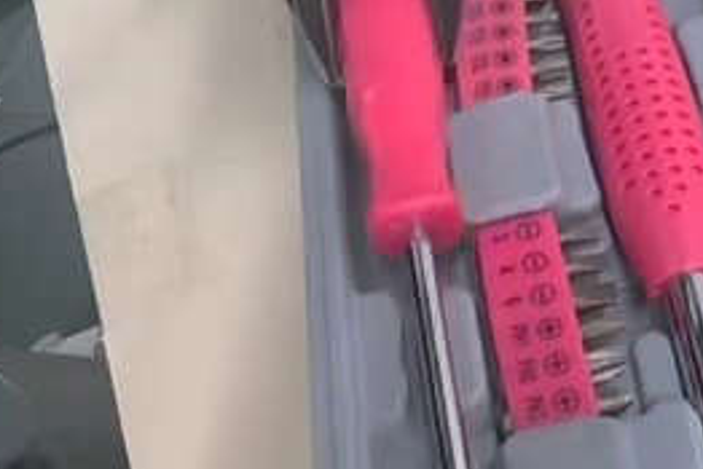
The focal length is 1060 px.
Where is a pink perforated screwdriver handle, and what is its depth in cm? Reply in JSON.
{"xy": [658, 175], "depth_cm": 20.1}
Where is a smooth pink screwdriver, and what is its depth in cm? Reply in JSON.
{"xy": [390, 62], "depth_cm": 22.0}
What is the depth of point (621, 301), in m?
0.205
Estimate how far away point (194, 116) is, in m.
0.272
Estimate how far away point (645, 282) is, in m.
0.200
